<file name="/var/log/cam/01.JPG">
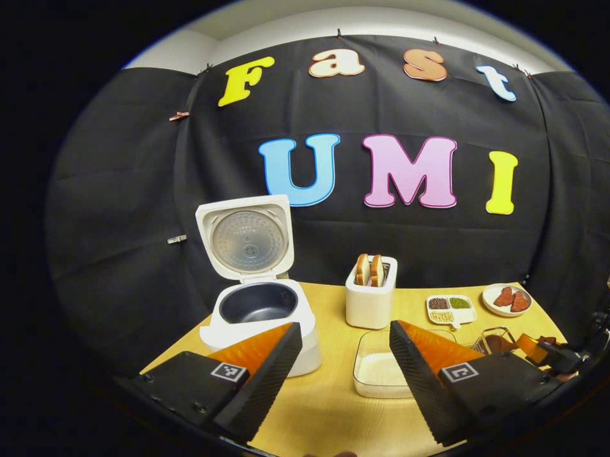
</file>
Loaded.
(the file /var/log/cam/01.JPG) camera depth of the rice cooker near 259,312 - 54 cm
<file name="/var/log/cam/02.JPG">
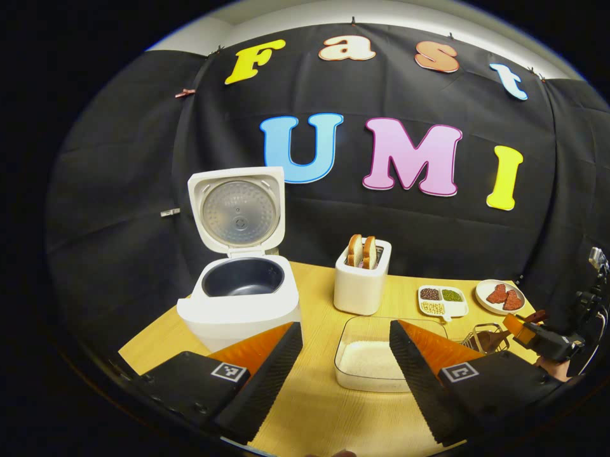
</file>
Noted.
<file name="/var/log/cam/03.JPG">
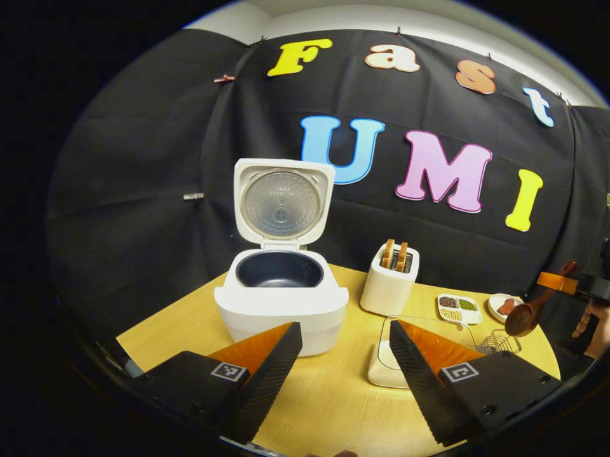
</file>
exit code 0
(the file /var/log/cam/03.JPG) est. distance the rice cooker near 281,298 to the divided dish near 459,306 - 57 cm
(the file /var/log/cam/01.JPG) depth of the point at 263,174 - 83 cm
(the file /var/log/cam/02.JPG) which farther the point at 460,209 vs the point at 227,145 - the point at 227,145
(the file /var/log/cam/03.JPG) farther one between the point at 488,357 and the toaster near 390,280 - the toaster near 390,280
